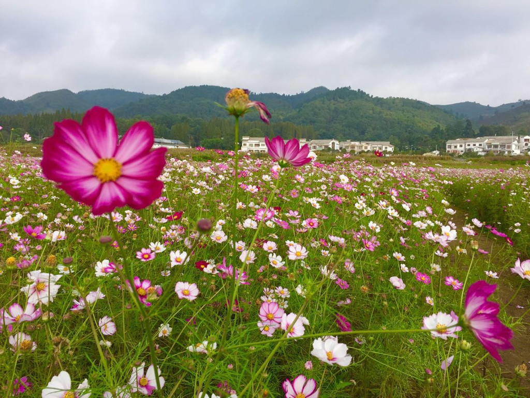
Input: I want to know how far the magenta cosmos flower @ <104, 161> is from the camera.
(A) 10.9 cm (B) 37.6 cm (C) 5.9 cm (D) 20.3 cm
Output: (D)
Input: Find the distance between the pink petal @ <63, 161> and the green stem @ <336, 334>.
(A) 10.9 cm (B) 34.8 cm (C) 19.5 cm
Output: (C)
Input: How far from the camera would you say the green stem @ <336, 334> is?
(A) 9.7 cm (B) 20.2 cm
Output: (B)
